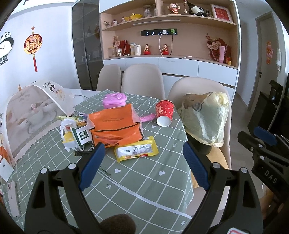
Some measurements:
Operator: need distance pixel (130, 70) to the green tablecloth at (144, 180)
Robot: Around 99.3 cm
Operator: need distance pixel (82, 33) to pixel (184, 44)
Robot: Around 158.8 cm
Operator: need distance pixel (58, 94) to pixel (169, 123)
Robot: Around 62.7 cm
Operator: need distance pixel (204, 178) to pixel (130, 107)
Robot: Around 27.8 cm
